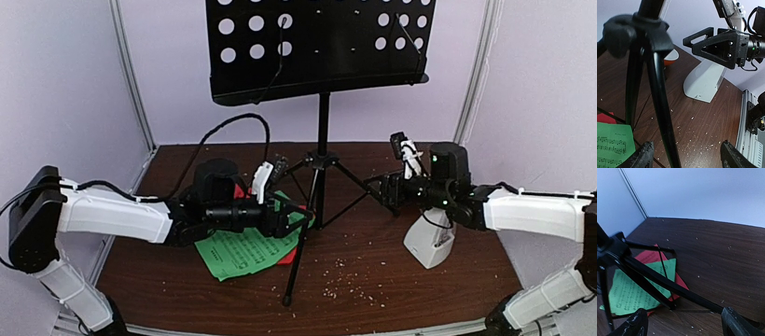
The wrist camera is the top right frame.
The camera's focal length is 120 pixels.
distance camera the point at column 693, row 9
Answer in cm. Estimated at 57.1cm.
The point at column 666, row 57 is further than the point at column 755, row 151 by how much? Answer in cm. By about 17.0cm.
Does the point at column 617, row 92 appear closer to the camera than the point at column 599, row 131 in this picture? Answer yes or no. no
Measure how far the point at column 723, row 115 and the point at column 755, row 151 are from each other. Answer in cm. About 19.9cm, straight-line.
